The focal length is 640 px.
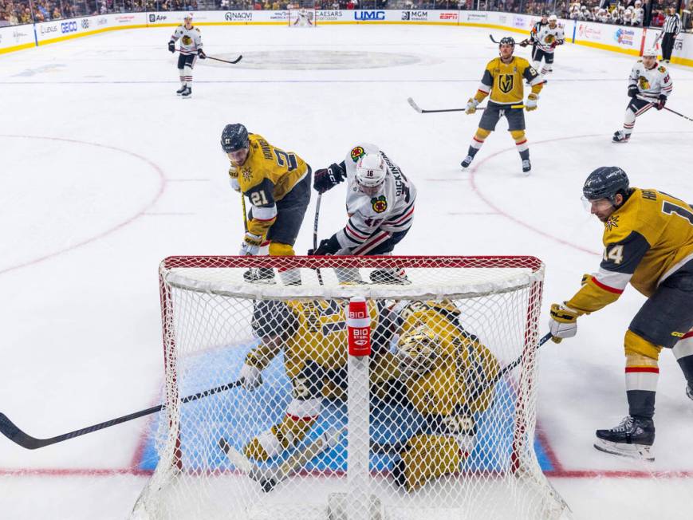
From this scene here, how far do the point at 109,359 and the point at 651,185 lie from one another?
199 inches

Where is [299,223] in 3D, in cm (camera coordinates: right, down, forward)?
(-27, -21, 360)

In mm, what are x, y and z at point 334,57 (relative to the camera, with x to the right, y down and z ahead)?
(-270, -4576, 14409)

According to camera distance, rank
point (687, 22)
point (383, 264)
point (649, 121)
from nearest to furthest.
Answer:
point (383, 264) → point (649, 121) → point (687, 22)

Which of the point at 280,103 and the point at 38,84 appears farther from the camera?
the point at 38,84

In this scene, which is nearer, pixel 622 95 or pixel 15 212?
pixel 15 212

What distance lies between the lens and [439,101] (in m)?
9.78

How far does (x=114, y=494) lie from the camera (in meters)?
2.31

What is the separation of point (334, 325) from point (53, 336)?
6.67 ft

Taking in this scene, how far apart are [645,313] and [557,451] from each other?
65cm

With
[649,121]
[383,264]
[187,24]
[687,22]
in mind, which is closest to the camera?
[383,264]

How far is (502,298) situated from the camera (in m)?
2.04

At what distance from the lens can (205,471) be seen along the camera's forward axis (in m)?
2.28

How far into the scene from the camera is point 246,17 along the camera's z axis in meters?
22.8

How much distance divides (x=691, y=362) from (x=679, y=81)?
34.1 feet

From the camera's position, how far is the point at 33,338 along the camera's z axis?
11.1 ft

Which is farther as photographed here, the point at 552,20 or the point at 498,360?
the point at 552,20

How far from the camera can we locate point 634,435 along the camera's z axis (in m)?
2.50

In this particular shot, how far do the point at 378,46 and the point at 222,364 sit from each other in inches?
599

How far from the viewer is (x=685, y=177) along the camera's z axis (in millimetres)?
6221

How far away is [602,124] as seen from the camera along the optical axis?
27.9 feet

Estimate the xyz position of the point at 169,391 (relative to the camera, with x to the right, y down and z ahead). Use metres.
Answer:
(-0.62, 0.46, 2.24)

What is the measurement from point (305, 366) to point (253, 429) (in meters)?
0.39
